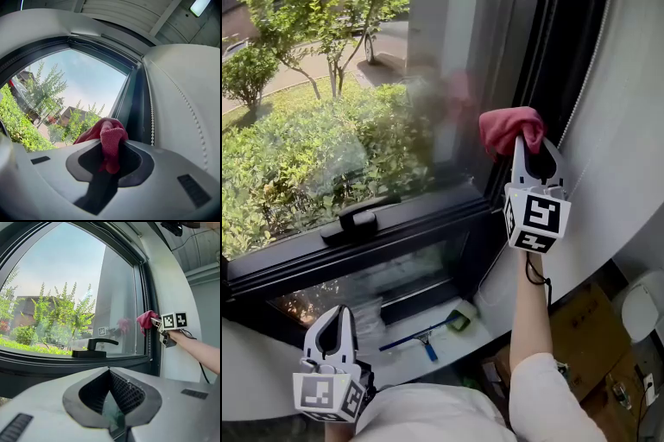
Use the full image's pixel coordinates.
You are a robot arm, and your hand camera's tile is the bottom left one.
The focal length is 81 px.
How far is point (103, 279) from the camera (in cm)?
42.1
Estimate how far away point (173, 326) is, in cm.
25.2
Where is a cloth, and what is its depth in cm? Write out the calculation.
Location: (145, 319)
Endpoints: (140, 328), (153, 311)
Apparent size = √((153 − 140)² + (328 − 311)²) = 21 px
True size ≈ 12.1 cm
Distance from the camera = focal length × true size ÷ apparent size = 81 × 12.1 ÷ 21 = 46.7 cm
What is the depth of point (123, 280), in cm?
55.1
